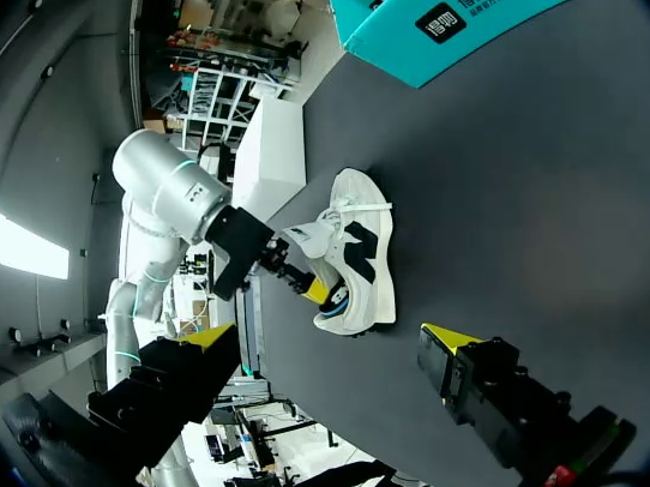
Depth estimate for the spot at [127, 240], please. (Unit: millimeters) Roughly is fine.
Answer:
3728
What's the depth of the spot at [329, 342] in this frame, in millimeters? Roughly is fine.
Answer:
560
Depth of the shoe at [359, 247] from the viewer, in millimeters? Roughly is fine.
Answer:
385
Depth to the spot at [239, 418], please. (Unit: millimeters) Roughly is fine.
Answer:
1803
